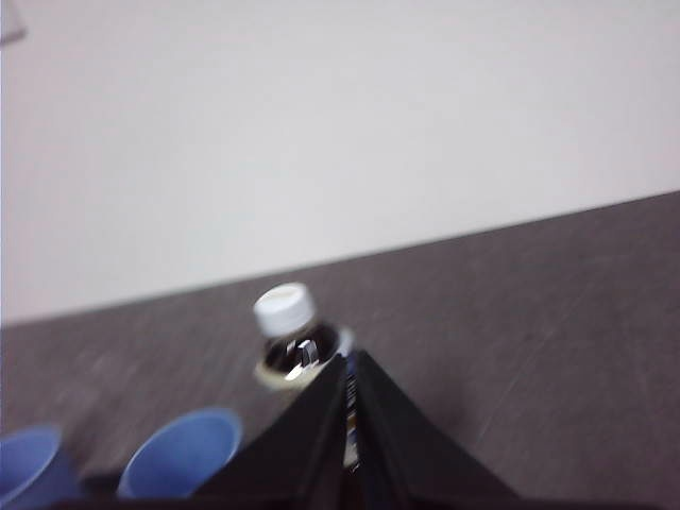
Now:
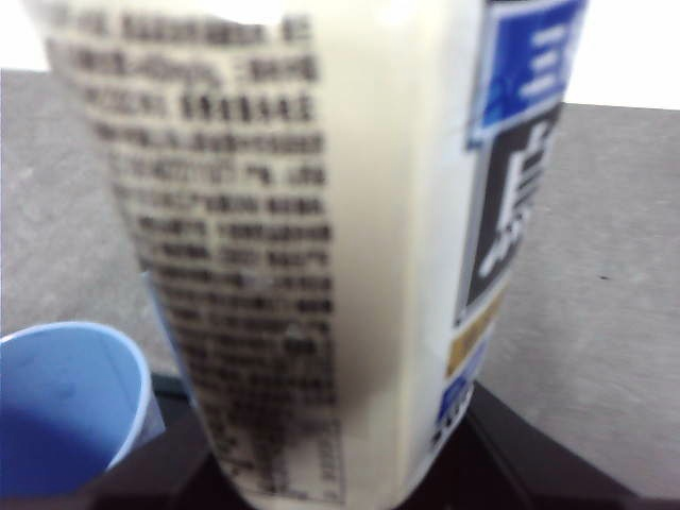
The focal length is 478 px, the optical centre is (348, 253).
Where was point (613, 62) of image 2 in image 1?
[515, 186]
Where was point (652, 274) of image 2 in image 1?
[561, 324]
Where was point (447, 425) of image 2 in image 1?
on the gripper
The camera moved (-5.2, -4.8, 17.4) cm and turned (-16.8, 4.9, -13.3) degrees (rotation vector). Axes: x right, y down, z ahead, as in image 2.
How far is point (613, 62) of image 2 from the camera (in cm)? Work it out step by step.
Match in image 1: (515, 186)
Lens distortion: small
Without the rotation = (515, 186) rotated by (16.8, -4.9, 13.3) degrees = (509, 77)
Shift in x = 509 - 613 = -104 px
Pixels from centre = 509 - 348 = 161 px
Depth = (focal length * move right - pixels from centre * move ahead) / shift = (478 * (-5.2) - 161 * 17.4) / (-104) = (-2485.6 - 2801.4) / (-104) = -5287 / (-104) = 50.8 cm
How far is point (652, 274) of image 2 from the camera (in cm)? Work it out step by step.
Match in image 1: (561, 324)
Lens distortion: small
Without the rotation = (561, 324) rotated by (16.8, -4.9, 13.3) degrees = (506, 225)
Shift in x = 506 - 652 = -146 px
Pixels from centre = 506 - 348 = 158 px
Depth = (focal length * move right - pixels from centre * move ahead) / shift = (478 * (-5.2) - 158 * 17.4) / (-146) = (-2485.6 - 2749.2) / (-146) = -5234.8 / (-146) = 35.9 cm
